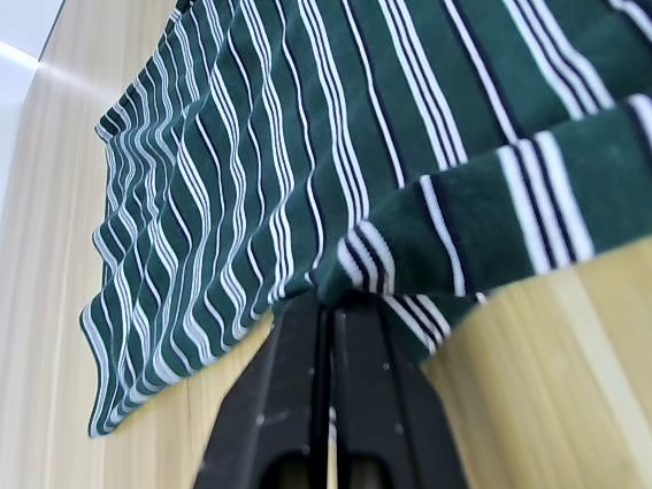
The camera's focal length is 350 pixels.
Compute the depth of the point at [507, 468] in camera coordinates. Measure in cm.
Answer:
approx. 9.4 centimeters
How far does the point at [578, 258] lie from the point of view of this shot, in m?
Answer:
approx. 0.086 meters
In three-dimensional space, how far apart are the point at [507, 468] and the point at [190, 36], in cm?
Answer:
approx. 33.4 centimeters
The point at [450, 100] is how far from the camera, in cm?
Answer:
approx. 12.7 centimeters
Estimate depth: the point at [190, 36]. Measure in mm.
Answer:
approx. 282 millimeters
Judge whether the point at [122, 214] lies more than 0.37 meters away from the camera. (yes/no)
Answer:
no
